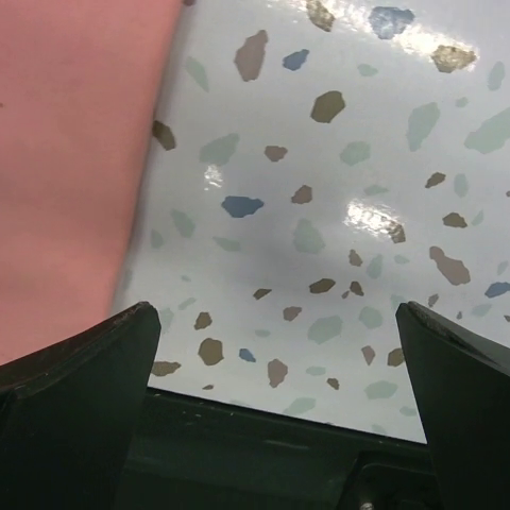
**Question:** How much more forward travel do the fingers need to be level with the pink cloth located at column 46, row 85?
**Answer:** About 8.9 centimetres

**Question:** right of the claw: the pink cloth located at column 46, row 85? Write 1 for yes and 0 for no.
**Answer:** 0

